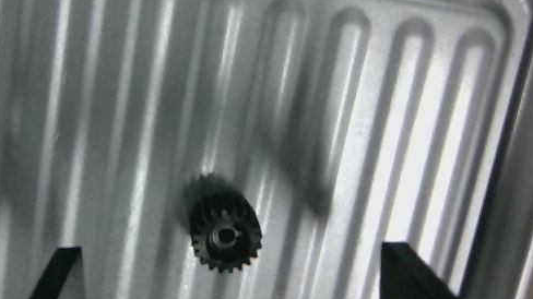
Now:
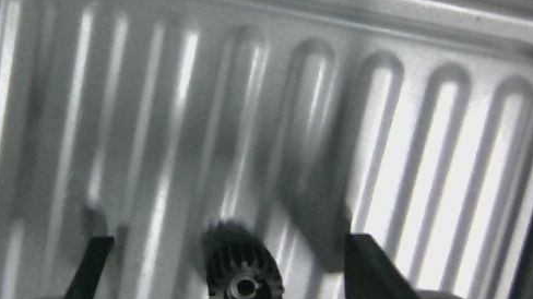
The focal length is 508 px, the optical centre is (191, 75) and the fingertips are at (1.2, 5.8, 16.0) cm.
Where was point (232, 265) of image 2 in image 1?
[212, 214]
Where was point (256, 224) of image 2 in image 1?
[235, 176]
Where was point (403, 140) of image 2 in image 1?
[372, 92]
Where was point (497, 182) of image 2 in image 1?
[461, 130]
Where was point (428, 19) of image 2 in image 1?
out of view
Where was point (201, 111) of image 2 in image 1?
[180, 70]
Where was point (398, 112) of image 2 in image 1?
[366, 66]
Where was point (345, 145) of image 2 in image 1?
[318, 99]
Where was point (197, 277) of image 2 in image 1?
[181, 229]
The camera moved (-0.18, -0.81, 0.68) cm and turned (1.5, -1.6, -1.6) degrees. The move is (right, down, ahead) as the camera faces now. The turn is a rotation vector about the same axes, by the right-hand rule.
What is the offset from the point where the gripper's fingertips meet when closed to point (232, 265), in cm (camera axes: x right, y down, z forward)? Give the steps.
Same point in image 1: (212, 214)
Lens distortion: small
Corrected for the turn = (212, 214) rotated by (-1.5, 1.6, 1.6) degrees = (222, 229)
Parallax in y = 229 - 265 = -36 px
Pixels from centre = 229 - 75 = 154 px
Depth = (focal length * move down - pixels from centre * move ahead) / parallax = (508 * (-0.81) - 154 * 0.68) / (-36) = (-411.48 - 104.72) / (-36) = -516.2 / (-36) = 14.3 cm
Right of the camera = (x - centre x) * depth / focal length = (232 - 191) * 14.3 / 508 = 1.2 cm
Down from the camera = (y - centre y) * depth / focal length = (265 - 75) * 14.3 / 508 = 5.3 cm
From the fingertips = (right, down, depth) - fingertips = (1.2, 5.3, 14.3) - (1.2, 5.8, 16.0) = (0.0, -0.5, -1.7) cm
Would closing now pinch that exact spot? yes
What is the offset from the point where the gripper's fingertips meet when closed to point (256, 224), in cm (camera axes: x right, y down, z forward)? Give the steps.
Same point in image 1: (235, 176)
Lens distortion: small
Corrected for the turn = (235, 176) rotated by (-1.5, 1.6, 1.6) degrees = (247, 192)
Parallax in y = 192 - 224 = -32 px
Pixels from centre = 192 - 75 = 117 px
Depth = (focal length * move down - pixels from centre * move ahead) / parallax = (508 * (-0.81) - 117 * 0.68) / (-32) = (-411.48 - 79.56) / (-32) = -491.04 / (-32) = 15.3 cm
Right of the camera = (x - centre x) * depth / focal length = (256 - 191) * 15.3 / 508 = 2.0 cm
Down from the camera = (y - centre y) * depth / focal length = (224 - 75) * 15.3 / 508 = 4.5 cm
From the fingertips = (right, down, depth) - fingertips = (2.0, 4.5, 15.3) - (1.2, 5.8, 16.0) = (0.8, -1.3, -0.7) cm
Would closing now pinch that exact spot? maybe
